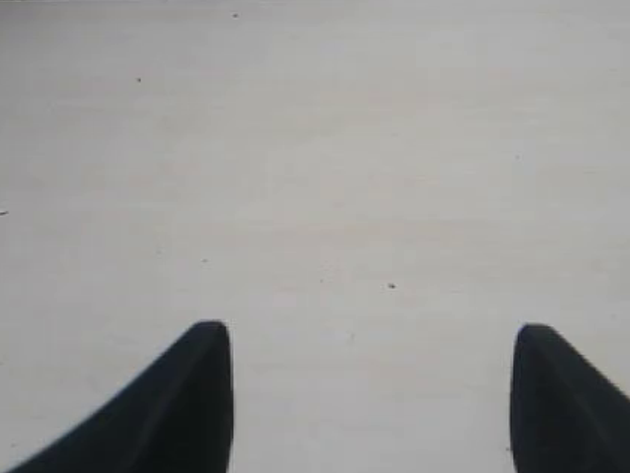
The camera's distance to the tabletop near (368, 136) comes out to 46 centimetres.
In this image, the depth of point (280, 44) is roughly 57 centimetres.
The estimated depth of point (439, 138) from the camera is 45 centimetres.
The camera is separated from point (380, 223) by 40 centimetres.
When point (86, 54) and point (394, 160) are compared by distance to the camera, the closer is point (394, 160).
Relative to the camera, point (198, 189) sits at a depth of 43 centimetres.
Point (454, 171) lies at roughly 43 centimetres from the camera.
